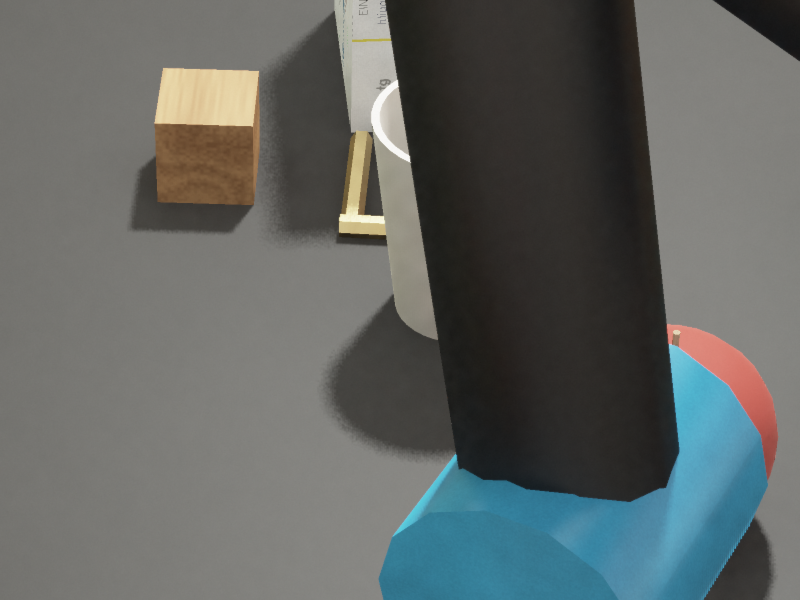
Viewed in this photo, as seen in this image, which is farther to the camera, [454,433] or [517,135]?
[454,433]

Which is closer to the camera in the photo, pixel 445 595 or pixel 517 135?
pixel 517 135

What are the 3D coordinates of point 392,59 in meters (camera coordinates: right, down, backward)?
(-0.003, -0.100, -1.163)

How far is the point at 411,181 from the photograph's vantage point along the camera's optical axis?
1027 millimetres

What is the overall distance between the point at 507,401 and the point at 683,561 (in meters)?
0.073

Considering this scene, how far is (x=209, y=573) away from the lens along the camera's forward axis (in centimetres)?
97.7

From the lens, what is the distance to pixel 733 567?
98.5cm

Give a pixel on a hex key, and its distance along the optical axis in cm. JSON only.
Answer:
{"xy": [358, 192], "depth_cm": 113.9}

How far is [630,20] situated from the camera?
709 mm

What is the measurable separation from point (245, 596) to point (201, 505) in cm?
4.9

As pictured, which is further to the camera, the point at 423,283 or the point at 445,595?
the point at 423,283

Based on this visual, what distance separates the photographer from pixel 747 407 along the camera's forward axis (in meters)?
0.959

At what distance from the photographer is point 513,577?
2.521 ft

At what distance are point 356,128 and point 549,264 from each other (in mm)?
469

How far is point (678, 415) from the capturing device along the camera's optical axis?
79.8cm

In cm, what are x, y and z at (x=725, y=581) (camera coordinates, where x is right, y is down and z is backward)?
(11.4, 9.8, -98.0)

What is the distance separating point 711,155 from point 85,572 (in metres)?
0.351

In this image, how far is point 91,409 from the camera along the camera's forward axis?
3.423 feet
